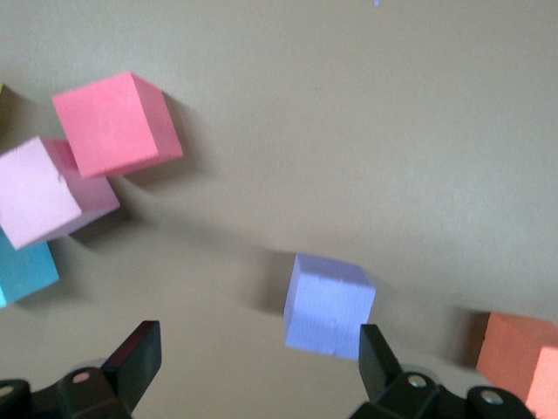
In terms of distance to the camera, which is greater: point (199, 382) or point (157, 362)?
That's point (199, 382).
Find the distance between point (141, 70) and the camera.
I'd estimate 286 mm.
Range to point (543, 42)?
Its depth is about 280 mm.
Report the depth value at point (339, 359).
Roughly 321 mm from the viewpoint.
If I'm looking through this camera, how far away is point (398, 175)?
Somewhere near 297 mm.
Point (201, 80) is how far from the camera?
It's roughly 287 mm from the lens.
